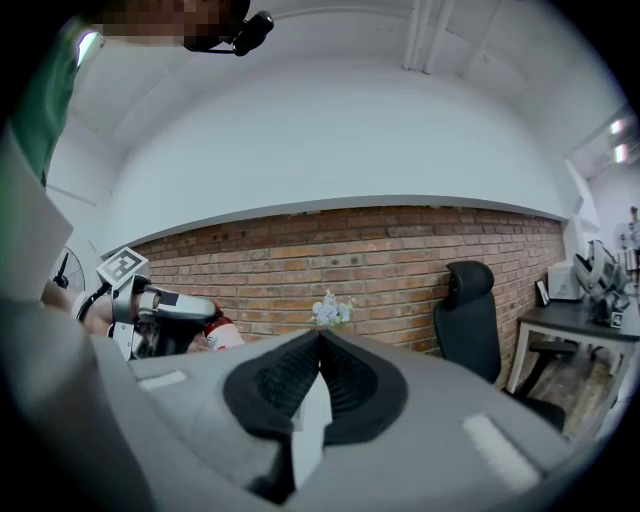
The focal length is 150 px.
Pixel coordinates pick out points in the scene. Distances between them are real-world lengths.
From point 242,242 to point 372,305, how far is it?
683 mm

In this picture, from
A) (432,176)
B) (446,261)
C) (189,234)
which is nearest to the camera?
(432,176)

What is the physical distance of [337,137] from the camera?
1.912 feet

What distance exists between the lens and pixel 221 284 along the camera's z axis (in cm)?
69.2

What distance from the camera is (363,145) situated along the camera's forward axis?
0.56 metres

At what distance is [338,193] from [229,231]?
0.59m

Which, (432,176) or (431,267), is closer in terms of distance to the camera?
(432,176)

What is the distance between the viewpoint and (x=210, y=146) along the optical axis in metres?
0.68

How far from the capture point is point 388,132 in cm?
56.4

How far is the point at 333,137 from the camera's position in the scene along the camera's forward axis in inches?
23.01

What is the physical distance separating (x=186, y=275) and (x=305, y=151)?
95.2cm

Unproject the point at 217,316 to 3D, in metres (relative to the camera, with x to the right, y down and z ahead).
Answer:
(-0.138, 0.082, 0.171)

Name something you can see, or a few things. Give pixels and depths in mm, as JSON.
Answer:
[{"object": "bottle", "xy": [225, 336], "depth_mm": 153}]

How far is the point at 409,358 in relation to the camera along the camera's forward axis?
6.2cm

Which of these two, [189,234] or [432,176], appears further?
[189,234]

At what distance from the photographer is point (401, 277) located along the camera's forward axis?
1.995 feet

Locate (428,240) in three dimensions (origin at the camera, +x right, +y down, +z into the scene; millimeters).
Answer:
(502, -68, 615)

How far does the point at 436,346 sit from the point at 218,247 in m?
1.21
